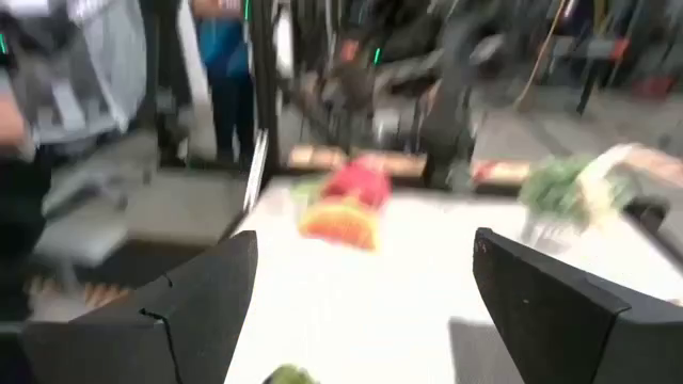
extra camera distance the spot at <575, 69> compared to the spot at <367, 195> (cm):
325.8
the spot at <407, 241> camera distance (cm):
54.0
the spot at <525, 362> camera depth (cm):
8.3
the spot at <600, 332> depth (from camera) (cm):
6.2
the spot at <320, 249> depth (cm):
51.7
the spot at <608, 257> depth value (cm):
52.6
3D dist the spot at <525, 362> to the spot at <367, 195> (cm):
50.3
